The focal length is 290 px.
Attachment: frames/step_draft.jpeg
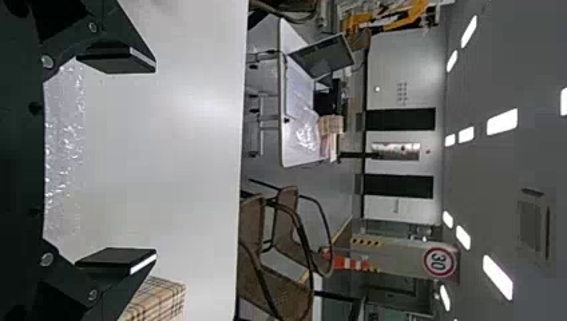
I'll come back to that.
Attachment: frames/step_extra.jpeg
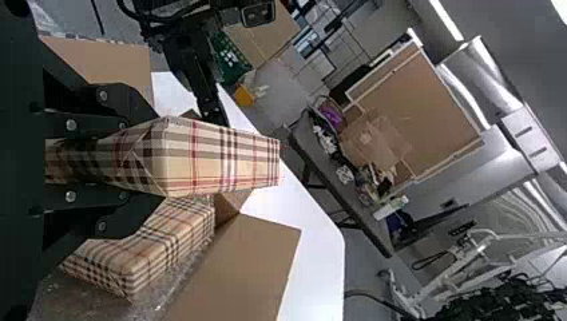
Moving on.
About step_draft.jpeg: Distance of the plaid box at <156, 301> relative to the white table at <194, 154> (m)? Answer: Approximately 0.27 meters
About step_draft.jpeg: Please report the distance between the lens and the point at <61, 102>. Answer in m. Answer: Approximately 0.30 meters
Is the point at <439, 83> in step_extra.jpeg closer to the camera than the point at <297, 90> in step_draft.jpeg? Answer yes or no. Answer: No
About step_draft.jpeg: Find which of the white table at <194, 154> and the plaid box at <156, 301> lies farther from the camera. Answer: The white table
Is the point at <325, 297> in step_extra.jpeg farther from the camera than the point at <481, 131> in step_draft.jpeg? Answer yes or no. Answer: No
